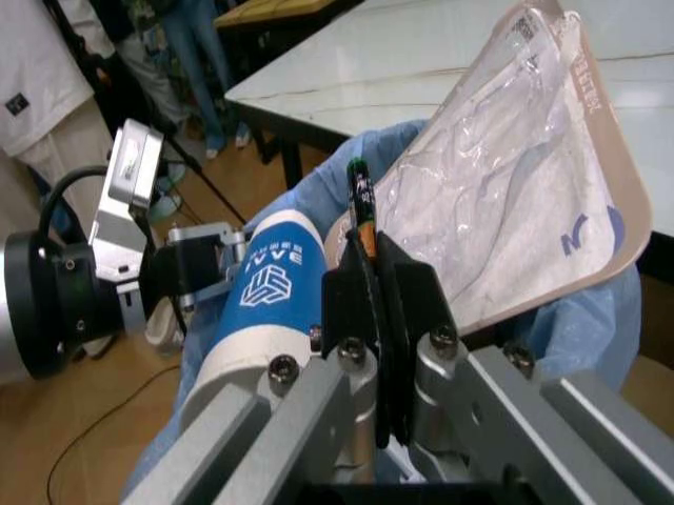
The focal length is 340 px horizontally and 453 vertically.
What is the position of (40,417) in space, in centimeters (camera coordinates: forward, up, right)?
(142.4, -52.8, -125.2)

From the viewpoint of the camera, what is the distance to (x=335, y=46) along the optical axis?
30.25 inches

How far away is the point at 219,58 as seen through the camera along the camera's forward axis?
7.626 feet

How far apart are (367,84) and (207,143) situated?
250.3 cm

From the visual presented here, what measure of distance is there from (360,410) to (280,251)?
13.1 centimetres

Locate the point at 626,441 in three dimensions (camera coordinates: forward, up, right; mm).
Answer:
(62, -26, 54)

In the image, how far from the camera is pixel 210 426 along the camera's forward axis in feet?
0.23

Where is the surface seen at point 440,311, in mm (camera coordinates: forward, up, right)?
(99, -13, 31)

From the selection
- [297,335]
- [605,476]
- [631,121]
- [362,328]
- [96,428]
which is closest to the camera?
[605,476]

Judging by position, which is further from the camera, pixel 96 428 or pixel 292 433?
pixel 96 428

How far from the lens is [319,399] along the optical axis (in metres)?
0.07

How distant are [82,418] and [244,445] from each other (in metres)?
1.69

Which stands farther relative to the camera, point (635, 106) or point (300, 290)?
point (635, 106)

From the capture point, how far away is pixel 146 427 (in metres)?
1.22

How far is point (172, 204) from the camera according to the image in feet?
7.64

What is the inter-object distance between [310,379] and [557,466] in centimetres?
4.7

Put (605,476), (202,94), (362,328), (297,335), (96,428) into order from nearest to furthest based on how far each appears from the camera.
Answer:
(605,476), (362,328), (297,335), (96,428), (202,94)

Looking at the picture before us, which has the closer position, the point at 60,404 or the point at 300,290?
the point at 300,290

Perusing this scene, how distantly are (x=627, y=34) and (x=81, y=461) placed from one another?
66.87 inches

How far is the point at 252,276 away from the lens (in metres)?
0.20

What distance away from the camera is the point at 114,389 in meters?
1.40

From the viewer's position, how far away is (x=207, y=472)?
6.2 centimetres

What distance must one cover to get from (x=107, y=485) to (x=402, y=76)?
4.307 feet
